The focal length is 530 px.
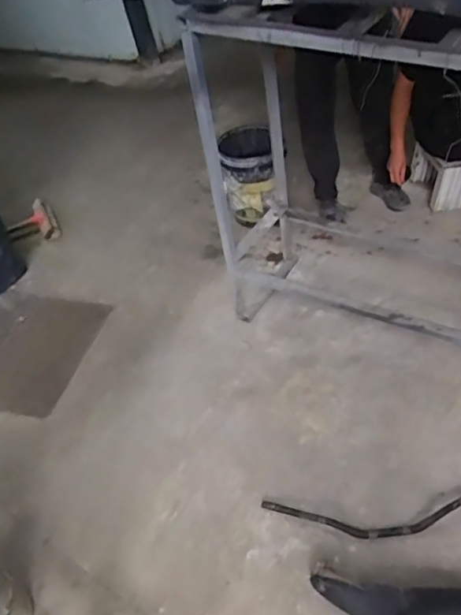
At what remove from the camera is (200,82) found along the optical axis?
5.017 feet

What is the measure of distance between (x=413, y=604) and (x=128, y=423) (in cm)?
101.2

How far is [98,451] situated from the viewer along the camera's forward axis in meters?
1.700

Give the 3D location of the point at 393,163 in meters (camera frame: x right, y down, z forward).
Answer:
(0.647, -0.546, 2.107)

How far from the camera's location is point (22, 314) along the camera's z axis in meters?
2.197

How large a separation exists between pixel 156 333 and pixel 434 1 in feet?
4.348

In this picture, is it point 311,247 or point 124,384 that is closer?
point 124,384

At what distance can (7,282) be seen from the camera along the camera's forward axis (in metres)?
2.350

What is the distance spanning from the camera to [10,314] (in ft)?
7.273

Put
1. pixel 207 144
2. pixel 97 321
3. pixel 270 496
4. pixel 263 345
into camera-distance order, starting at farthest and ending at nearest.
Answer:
pixel 97 321
pixel 263 345
pixel 207 144
pixel 270 496

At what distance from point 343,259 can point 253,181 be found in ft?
1.621

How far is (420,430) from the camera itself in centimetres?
159.3

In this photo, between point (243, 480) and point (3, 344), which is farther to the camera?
point (3, 344)

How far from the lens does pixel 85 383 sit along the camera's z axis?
6.053 feet

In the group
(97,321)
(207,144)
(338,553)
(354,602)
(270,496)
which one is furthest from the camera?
(97,321)

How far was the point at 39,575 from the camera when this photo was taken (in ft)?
4.851

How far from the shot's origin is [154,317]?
215.4 cm

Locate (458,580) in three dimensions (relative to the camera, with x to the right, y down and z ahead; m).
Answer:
(0.597, 0.719, 1.260)

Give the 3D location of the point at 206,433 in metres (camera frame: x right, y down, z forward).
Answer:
(-0.072, 0.413, 1.698)

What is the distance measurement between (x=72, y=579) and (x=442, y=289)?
5.075 ft

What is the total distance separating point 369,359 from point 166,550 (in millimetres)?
912

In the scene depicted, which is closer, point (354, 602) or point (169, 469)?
point (354, 602)

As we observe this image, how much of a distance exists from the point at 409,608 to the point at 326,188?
1.729 m
